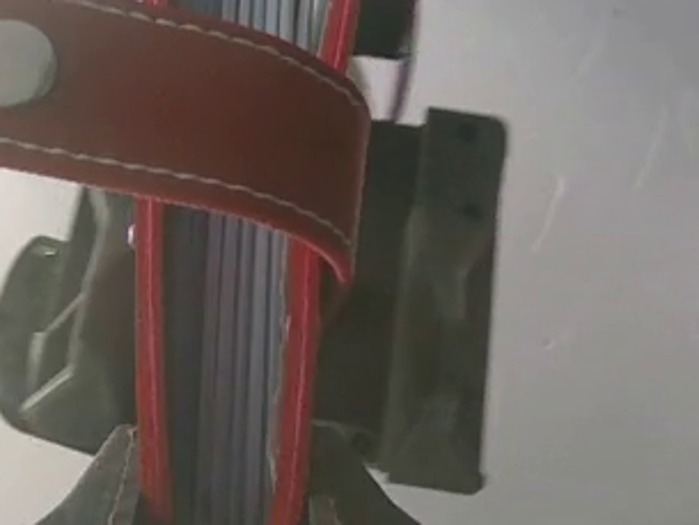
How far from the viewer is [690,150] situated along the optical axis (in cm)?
72.2

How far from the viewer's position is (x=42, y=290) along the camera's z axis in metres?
0.33

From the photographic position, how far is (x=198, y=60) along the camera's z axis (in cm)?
10.5

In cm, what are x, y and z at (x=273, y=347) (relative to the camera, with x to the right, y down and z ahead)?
(-1.0, 1.1, 12.3)

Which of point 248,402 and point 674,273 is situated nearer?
point 248,402

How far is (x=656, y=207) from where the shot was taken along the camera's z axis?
730 mm

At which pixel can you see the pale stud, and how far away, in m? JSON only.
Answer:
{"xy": [10, 63], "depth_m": 0.098}

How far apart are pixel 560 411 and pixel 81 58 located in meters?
0.70

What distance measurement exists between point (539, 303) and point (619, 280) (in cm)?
5.8

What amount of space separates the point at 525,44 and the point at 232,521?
0.64 meters

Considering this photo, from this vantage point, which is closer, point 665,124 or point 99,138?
point 99,138

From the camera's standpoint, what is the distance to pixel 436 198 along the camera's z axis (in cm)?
24.6

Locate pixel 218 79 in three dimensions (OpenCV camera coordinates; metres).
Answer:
(-0.014, -0.019, 0.106)

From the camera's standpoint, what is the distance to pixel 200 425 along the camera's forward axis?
0.12 m

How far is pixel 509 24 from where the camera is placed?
0.72 meters

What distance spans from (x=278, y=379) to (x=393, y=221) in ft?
0.48

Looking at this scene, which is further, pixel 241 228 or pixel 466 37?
pixel 466 37

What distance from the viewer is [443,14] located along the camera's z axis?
2.380ft
